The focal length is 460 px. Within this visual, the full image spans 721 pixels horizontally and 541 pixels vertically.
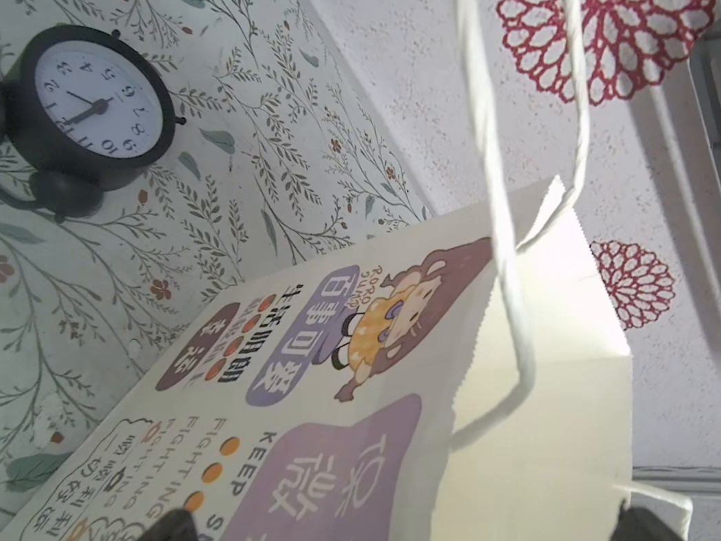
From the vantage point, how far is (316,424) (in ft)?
0.563

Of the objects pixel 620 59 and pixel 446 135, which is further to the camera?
pixel 446 135

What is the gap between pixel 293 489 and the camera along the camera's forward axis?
15.3 cm

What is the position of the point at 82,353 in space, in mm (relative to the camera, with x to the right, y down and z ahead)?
(-167, 48, 304)

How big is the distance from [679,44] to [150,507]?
0.555 metres

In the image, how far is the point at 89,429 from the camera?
0.298 metres

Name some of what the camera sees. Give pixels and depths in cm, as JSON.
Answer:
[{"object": "black alarm clock", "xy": [78, 113], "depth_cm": 29.8}]

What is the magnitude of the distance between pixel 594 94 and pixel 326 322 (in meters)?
0.439

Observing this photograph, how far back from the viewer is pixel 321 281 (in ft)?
0.886

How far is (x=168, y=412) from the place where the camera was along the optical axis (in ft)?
0.841

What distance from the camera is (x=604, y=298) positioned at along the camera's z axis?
21.9cm

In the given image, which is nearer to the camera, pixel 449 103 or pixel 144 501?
pixel 144 501

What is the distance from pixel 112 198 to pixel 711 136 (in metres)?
0.480

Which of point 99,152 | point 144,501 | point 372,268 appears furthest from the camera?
point 99,152

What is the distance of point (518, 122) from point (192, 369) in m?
0.456

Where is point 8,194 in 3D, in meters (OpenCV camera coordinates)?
(-0.202, -0.042, 0.295)

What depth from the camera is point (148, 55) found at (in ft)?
1.238

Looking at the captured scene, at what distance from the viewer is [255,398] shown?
0.704ft
